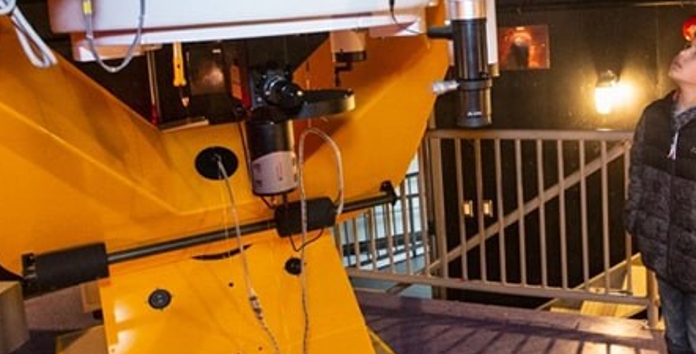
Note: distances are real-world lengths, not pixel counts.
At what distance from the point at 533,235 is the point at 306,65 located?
439 cm

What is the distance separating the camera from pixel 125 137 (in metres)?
2.36

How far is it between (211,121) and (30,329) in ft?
7.80

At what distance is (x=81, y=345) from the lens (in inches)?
152

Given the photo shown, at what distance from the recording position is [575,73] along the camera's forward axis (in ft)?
20.2

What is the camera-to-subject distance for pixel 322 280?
2.85 metres

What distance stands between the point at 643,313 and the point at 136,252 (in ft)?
12.9

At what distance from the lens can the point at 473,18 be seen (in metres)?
1.75

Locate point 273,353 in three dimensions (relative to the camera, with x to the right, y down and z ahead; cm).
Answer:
(-26, 62, 268)

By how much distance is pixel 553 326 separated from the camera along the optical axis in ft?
12.1

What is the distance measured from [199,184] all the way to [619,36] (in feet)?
14.5

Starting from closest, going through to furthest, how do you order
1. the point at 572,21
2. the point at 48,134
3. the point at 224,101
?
the point at 48,134
the point at 224,101
the point at 572,21

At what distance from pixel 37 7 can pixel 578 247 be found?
4650 millimetres

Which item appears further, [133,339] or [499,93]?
[499,93]

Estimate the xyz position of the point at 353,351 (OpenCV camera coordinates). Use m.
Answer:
(0.02, 0.63, 2.77)

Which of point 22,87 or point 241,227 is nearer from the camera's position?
point 22,87

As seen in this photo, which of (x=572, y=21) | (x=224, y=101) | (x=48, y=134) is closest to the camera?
(x=48, y=134)

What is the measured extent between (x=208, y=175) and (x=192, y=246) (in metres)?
0.24

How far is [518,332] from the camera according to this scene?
3.66 meters

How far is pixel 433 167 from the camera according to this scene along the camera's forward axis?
13.5ft

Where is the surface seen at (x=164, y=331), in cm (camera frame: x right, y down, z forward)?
(-62, 52, 258)

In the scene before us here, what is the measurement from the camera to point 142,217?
7.55 feet
